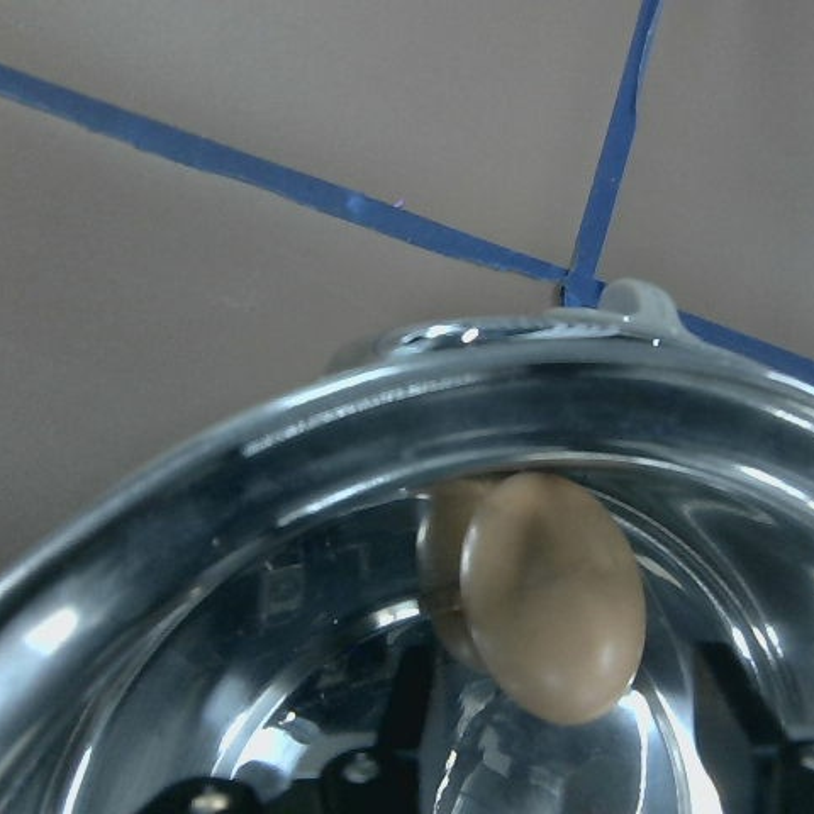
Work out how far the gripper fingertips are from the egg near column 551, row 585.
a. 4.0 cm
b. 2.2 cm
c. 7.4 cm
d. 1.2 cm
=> b
